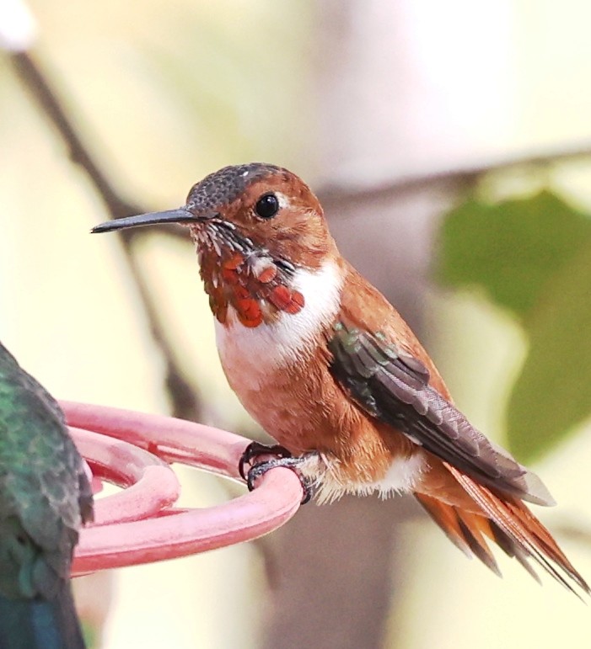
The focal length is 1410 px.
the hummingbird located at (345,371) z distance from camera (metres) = 0.184
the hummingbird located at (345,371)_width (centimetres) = 2.8
